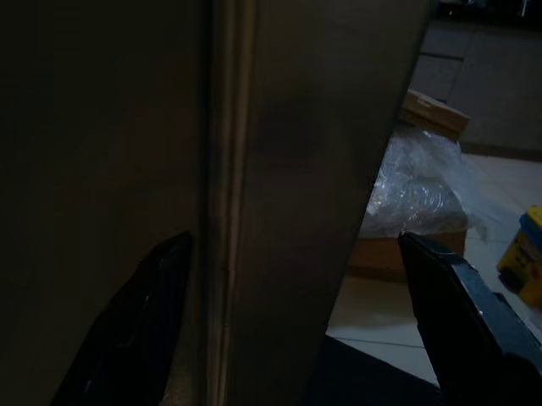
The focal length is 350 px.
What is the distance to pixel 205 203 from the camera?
0.376 ft

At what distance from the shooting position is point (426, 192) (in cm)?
92.1

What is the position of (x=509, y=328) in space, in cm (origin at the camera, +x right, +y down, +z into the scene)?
(4.5, 2.5, 6.8)

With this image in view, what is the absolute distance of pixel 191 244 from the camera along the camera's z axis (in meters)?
0.110

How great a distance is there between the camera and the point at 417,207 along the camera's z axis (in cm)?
91.0

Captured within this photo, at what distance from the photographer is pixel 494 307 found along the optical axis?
0.073m

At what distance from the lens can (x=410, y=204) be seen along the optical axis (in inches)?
35.67

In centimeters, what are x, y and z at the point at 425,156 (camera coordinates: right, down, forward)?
(39.5, -12.2, 94.5)

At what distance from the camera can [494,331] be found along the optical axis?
0.067 meters

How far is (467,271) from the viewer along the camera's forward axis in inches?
3.23

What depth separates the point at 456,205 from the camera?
3.004 feet

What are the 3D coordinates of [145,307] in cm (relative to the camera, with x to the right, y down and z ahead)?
(-2.9, 2.3, 7.4)
